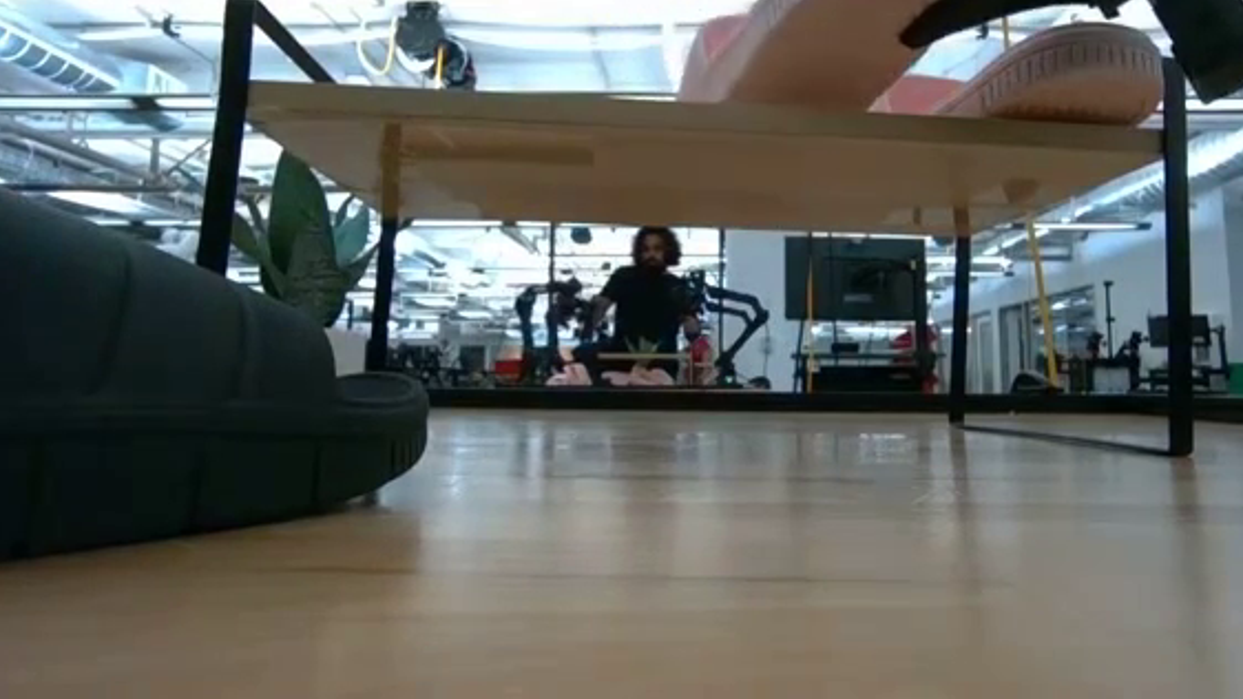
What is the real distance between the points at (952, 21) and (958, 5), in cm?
1.5
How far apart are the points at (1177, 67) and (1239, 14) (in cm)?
2.2
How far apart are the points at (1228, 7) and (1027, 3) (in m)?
0.081
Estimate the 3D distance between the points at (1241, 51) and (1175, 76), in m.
0.018
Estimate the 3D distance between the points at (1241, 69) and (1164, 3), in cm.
3.2
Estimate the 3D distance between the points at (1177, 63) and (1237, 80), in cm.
3.1
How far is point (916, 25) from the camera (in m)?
0.299
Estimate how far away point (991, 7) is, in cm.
29.0
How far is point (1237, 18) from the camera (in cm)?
21.8
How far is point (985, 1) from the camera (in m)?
0.283
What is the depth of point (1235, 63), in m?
0.220
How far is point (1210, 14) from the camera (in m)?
0.218
